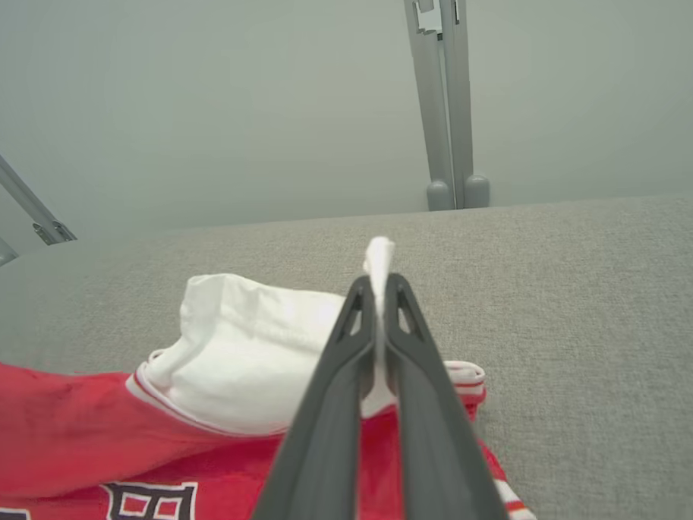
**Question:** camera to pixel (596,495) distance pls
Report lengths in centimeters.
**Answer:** Maybe 15.5 cm.

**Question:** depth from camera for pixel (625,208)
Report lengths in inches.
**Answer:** 12.1 in.

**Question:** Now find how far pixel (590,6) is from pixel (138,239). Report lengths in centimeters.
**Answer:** ~62.5 cm

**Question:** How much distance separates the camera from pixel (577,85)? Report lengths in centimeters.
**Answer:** The depth is 48.7 cm.

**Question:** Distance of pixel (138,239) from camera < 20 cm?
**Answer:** no

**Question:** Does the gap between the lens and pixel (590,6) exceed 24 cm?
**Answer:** yes

